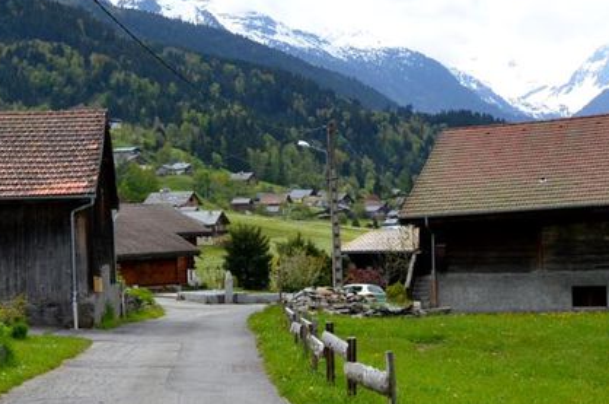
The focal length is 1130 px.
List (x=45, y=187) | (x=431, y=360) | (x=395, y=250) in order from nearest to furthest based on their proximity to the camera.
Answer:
(x=431, y=360), (x=45, y=187), (x=395, y=250)

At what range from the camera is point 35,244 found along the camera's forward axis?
34.5 metres

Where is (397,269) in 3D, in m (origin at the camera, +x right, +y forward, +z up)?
(5.30, 67.47, -3.89)

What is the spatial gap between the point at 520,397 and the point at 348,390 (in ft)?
8.14

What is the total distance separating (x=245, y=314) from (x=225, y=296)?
13.3 metres

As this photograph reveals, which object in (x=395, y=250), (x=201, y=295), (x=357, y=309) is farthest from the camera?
(x=395, y=250)

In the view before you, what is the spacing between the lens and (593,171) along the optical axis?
41315 mm

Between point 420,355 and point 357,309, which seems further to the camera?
point 357,309

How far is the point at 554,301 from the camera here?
1553 inches

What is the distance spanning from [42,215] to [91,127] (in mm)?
3964

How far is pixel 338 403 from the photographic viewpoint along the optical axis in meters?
15.6

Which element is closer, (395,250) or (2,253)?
(2,253)

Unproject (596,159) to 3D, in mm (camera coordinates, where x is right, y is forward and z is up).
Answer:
(10368, 42055, 1561)

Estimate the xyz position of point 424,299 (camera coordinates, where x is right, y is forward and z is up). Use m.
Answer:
(4.21, 41.33, -3.46)

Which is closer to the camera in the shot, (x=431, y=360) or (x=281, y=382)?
(x=281, y=382)

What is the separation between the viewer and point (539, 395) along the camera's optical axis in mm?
17035

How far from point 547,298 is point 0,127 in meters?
19.4

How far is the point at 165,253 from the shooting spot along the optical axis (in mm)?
72963

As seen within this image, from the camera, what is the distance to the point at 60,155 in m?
35.5

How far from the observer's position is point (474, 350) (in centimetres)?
2635

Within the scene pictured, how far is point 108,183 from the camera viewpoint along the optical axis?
136ft

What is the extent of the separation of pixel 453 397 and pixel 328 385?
2247 millimetres

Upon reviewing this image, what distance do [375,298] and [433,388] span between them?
29.0 meters
